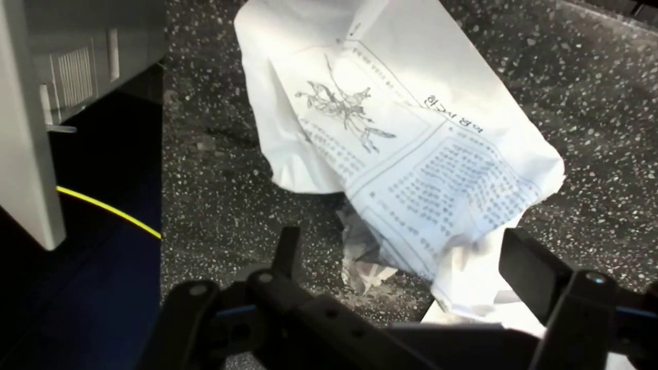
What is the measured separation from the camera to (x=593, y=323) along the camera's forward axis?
85 millimetres

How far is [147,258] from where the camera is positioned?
0.82m

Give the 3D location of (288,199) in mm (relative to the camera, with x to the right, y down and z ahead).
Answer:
(-26, 8, 236)

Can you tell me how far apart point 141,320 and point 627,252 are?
786 millimetres

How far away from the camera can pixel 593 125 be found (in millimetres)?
184

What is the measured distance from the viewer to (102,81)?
2.448 ft

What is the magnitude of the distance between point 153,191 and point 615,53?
0.98m

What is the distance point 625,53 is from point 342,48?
0.12 metres

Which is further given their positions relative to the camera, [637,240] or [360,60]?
[637,240]

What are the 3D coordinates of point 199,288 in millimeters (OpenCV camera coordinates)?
(-36, 28, 103)

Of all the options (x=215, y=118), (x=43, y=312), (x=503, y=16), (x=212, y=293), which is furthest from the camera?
(x=43, y=312)

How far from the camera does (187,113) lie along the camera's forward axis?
0.21 m

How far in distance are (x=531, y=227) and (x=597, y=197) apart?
0.04 m

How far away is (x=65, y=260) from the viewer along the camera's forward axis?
75.2 cm

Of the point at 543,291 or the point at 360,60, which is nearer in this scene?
the point at 543,291

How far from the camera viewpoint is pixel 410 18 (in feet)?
0.54

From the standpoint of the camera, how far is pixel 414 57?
6.76 inches

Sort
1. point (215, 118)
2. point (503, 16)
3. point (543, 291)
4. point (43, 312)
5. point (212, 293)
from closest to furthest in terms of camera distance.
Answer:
1. point (212, 293)
2. point (543, 291)
3. point (503, 16)
4. point (215, 118)
5. point (43, 312)

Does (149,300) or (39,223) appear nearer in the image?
(39,223)

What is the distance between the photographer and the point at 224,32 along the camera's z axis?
18.0cm

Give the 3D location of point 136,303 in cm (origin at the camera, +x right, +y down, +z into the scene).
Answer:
(-38.7, 23.5, 75.6)

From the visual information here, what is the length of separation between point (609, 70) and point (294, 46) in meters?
0.14

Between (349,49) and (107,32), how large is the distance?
2.378 feet
